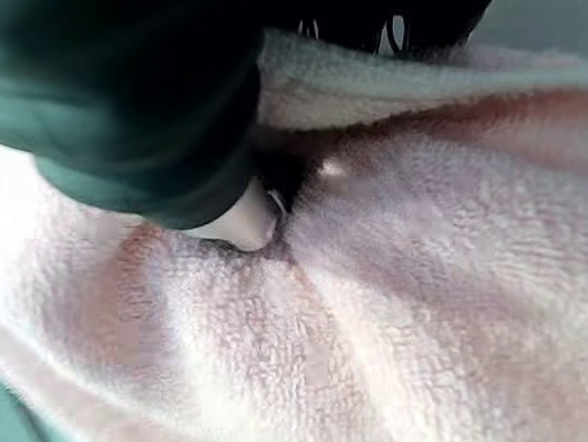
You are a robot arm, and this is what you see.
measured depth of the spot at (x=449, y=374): 76 millimetres
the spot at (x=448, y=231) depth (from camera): 75 millimetres
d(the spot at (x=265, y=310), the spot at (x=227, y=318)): 8 millimetres
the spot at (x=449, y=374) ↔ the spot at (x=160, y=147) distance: 64 millimetres
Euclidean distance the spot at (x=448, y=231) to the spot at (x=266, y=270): 37 millimetres
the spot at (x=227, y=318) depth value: 84 millimetres
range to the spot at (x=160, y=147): 62 millimetres
